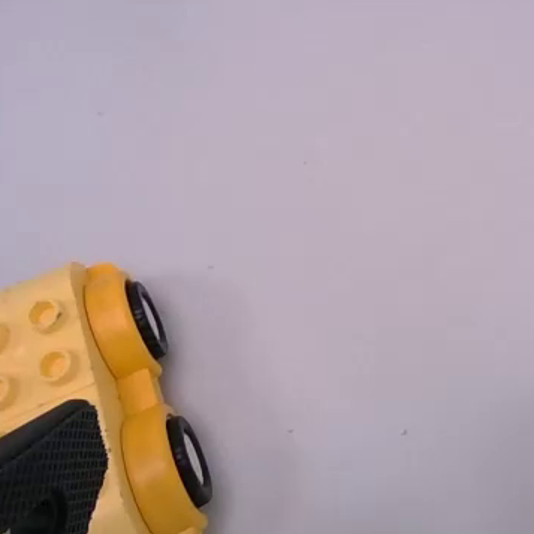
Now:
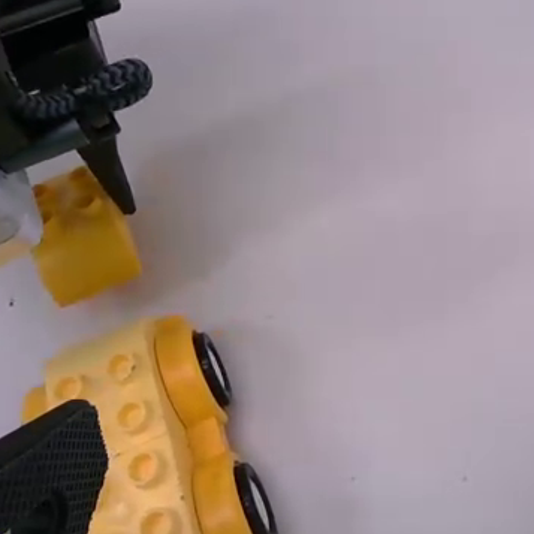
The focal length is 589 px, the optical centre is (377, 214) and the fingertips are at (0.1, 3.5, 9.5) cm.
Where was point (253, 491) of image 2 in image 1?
[187, 444]
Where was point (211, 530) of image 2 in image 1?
[140, 483]
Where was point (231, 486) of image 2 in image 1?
[163, 440]
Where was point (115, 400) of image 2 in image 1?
[38, 348]
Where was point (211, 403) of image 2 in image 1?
[144, 354]
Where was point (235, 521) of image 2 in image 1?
[166, 474]
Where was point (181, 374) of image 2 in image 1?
[112, 324]
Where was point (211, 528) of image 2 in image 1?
[140, 482]
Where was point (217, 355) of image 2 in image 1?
[152, 305]
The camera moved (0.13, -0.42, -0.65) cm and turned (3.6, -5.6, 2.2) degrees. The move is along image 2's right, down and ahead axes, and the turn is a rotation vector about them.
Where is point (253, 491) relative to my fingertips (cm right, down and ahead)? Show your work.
In image 1: (187, 444)
Lens distortion: small
Corrected for the turn = (187, 444) rotated by (-3.6, 5.6, -2.2) degrees = (254, 487)
Shift in y = 487 - 491 = -4 px, too small to triangulate
Depth ≈ 17.4 cm
Right of the camera = (x - centre x) * depth / focal length = (253 - 377) * 17.4 / 589 = -3.7 cm
Down from the camera = (y - centre y) * depth / focal length = (491 - 214) * 17.4 / 589 = 8.2 cm
From the fingertips = (right, down, depth) - fingertips = (-3.7, 8.2, 17.4) - (0.1, 3.5, 9.5) = (-3.8, 4.7, 7.9) cm
Is that point where the fingertips would close? no
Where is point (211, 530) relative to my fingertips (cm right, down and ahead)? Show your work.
In image 1: (140, 483)
Lens distortion: small
Corrected for the turn = (140, 483) rotated by (-3.6, 5.6, -2.2) degrees = (209, 527)
Shift in y = 527 - 530 = -3 px, too small to triangulate
Depth ≈ 15.7 cm
Right of the camera = (x - centre x) * depth / focal length = (211 - 377) * 15.7 / 589 = -4.4 cm
Down from the camera = (y - centre y) * depth / focal length = (530 - 214) * 15.7 / 589 = 8.4 cm
From the fingertips = (right, down, depth) - fingertips = (-4.4, 8.4, 15.7) - (0.1, 3.5, 9.5) = (-4.5, 4.9, 6.2) cm
Is that point where the fingertips would close? no
